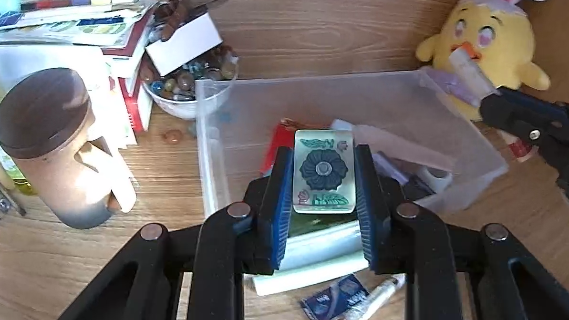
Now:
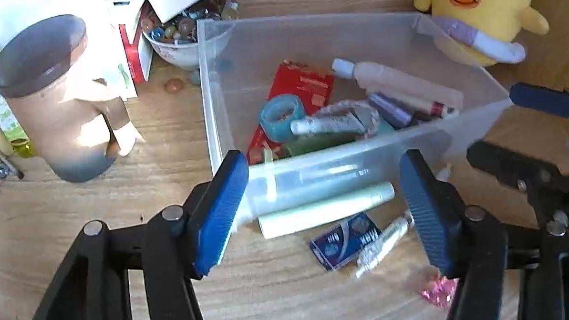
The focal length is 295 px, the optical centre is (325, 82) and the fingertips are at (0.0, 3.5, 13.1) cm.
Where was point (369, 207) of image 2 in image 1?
[358, 270]
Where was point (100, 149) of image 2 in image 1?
[101, 202]
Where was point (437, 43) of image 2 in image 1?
[436, 103]
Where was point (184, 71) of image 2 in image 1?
[183, 121]
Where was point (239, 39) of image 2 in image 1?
[237, 98]
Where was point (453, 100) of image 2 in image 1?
[448, 165]
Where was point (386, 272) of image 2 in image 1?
out of view
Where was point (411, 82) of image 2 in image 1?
[408, 146]
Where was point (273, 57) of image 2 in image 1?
[271, 116]
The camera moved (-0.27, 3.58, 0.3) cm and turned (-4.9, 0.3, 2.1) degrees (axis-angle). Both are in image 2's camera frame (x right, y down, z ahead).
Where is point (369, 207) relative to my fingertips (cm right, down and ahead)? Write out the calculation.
In image 1: (358, 270)
Lens distortion: too large to triangulate
Estimated depth ≈ 21.0 cm
Right of the camera ≈ 3.4 cm
Down from the camera ≈ 9.6 cm
From the fingertips = (right, down, depth) − fingertips = (3.4, 9.6, 21.0) − (0.0, 3.5, 13.1) = (3.4, 6.1, 7.9) cm
Between the fingers? no
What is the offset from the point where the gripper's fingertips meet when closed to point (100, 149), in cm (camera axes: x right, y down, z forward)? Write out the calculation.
In image 1: (101, 202)
Lens distortion: too large to triangulate
Estimated depth ≈ 17.2 cm
Right of the camera ≈ -17.2 cm
Down from the camera ≈ 5.1 cm
From the fingertips = (right, down, depth) − fingertips = (-17.2, 5.1, 17.2) − (0.0, 3.5, 13.1) = (-17.2, 1.6, 4.1) cm
Between the fingers? no
